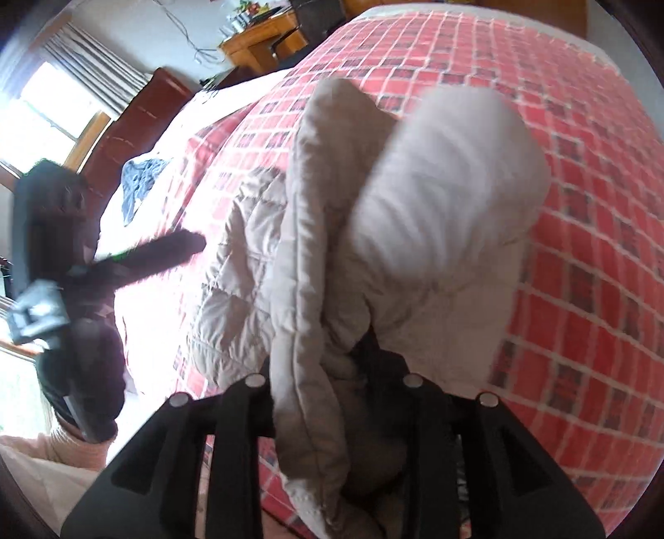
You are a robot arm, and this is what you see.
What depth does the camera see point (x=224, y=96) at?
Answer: ~144.4 cm
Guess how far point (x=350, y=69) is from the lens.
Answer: ~43.2 cm
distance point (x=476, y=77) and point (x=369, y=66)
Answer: ~23.0 cm
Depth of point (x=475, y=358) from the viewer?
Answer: ~18.9 cm
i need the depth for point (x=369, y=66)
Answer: ~41.3 cm
